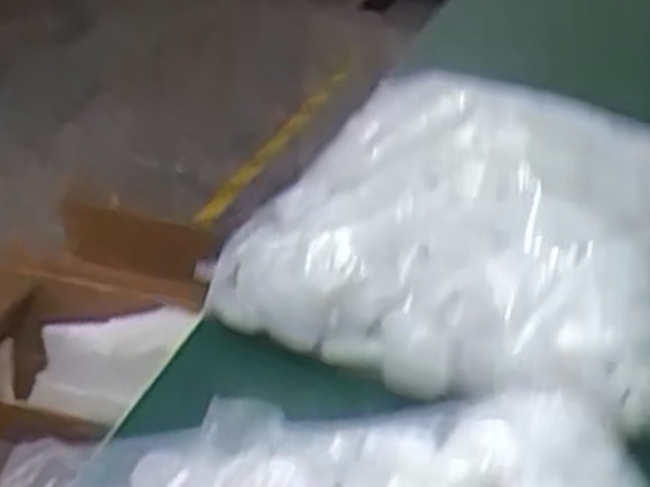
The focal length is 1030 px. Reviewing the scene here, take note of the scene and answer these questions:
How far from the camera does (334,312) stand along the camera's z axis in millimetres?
562

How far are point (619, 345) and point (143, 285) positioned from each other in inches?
24.52

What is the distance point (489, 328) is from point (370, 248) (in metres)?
0.084

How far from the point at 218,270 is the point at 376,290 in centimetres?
9.4

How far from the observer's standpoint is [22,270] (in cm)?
107.8

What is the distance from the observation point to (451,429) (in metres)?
0.477

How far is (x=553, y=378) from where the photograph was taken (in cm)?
53.1

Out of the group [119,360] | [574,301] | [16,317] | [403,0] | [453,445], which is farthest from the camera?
[403,0]

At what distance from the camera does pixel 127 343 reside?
825mm

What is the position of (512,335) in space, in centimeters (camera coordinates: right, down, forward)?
(9.9, 4.9, 54.2)

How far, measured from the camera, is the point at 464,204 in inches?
23.23

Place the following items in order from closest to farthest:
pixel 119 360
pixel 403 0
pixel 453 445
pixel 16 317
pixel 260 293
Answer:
pixel 453 445
pixel 260 293
pixel 119 360
pixel 16 317
pixel 403 0

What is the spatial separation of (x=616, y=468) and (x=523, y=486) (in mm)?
49

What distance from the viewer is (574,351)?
529mm

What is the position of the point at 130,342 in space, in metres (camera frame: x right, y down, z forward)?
(-0.153, 0.078, 0.825)

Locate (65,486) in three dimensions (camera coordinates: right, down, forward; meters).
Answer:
(-0.117, 0.109, 0.473)

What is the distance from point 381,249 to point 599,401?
145mm

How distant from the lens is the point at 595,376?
526 millimetres

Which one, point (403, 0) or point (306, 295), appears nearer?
point (306, 295)

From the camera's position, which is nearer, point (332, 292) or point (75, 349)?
point (332, 292)

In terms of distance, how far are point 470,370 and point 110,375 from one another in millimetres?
387

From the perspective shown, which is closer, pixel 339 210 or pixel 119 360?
pixel 339 210

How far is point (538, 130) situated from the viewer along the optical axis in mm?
668
